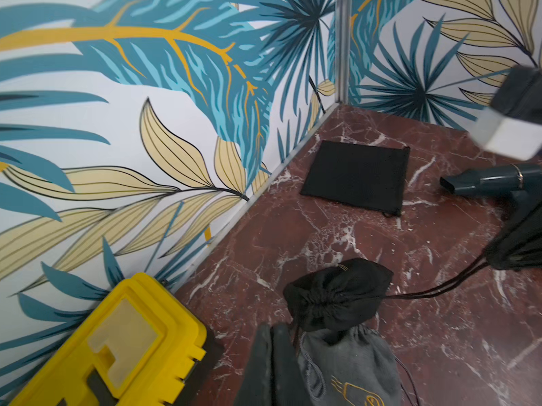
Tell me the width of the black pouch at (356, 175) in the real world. 9.6 in
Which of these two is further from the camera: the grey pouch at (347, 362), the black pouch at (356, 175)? the black pouch
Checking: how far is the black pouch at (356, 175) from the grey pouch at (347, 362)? 16.8 in
